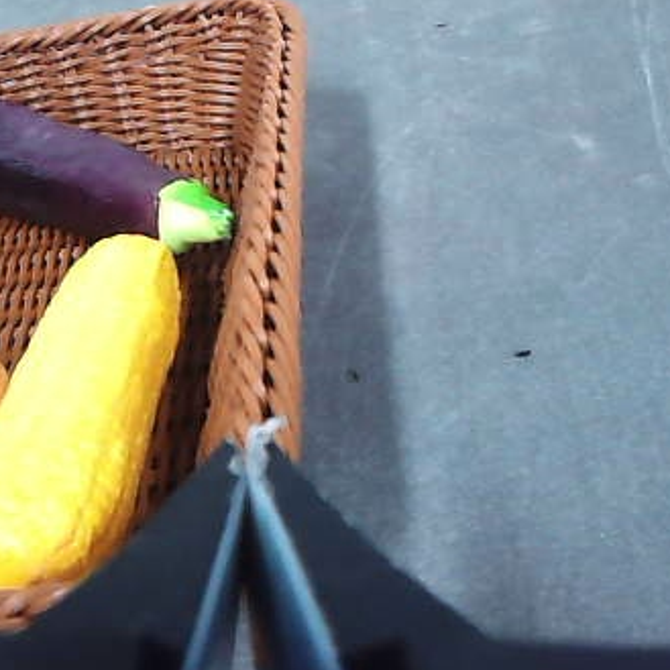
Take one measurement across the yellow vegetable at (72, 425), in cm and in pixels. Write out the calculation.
Actual span ~ 4.0 cm
Opposite edges: (8, 390), (144, 465)
Span in the image = sqrt((144 - 8)**2 + (465 - 390)**2) = 155 px
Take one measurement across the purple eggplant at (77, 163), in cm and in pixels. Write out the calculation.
Actual span ~ 3.6 cm
Opposite edges: (57, 224), (88, 131)
Span in the image = sqrt((88 - 57)**2 + (224 - 131)**2) = 98 px
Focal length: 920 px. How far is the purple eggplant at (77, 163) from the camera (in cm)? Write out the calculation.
Distance = focal length * actual span / span in the image = 920 * 3.6 / 98 = 33.8 cm
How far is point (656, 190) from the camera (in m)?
0.331
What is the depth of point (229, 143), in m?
0.391
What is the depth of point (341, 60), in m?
0.459
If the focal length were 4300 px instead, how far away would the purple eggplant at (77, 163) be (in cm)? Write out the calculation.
Distance = focal length * actual span / span in the image = 4300 * 3.6 / 98 = 158.0 cm
